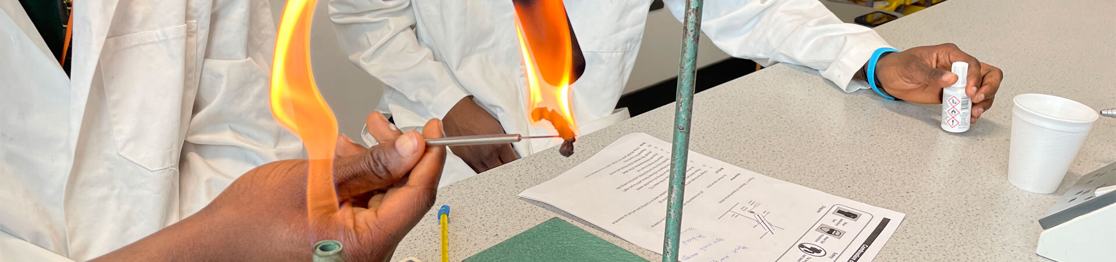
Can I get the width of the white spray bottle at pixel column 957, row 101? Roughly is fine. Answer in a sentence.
For the white spray bottle at pixel column 957, row 101, the width is 3 cm.
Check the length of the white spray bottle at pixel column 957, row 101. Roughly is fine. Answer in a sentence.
From one end to the other, the white spray bottle at pixel column 957, row 101 is roughly 7 cm.
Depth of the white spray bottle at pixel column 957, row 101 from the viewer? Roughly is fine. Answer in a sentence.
The white spray bottle at pixel column 957, row 101 sits 94 cm from the camera.
